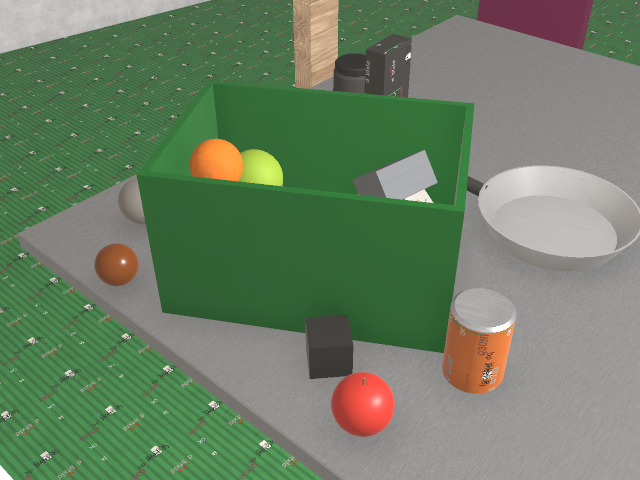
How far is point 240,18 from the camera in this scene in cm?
389.9

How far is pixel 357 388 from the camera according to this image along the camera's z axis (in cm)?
79.9

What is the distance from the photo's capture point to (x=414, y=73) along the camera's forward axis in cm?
158.4

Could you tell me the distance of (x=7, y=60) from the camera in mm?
3488

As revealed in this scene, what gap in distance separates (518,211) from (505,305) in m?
0.366

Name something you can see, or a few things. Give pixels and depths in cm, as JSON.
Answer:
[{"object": "can", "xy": [478, 340], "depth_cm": 81.8}, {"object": "cube", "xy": [329, 346], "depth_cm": 86.6}]

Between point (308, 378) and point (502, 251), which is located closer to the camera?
point (308, 378)

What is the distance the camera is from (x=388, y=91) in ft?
4.168

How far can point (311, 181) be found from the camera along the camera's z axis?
1117 millimetres

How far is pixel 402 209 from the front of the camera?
31.87 inches

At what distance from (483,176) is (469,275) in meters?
0.270

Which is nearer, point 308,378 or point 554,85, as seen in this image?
point 308,378

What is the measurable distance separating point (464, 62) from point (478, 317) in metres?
0.949

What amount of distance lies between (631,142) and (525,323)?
0.560m

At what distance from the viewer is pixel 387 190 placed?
3.056 ft

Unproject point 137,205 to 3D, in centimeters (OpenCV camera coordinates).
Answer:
(-27.5, -5.2, 110.4)

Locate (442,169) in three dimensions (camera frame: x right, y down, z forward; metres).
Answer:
(0.177, -0.102, 1.057)
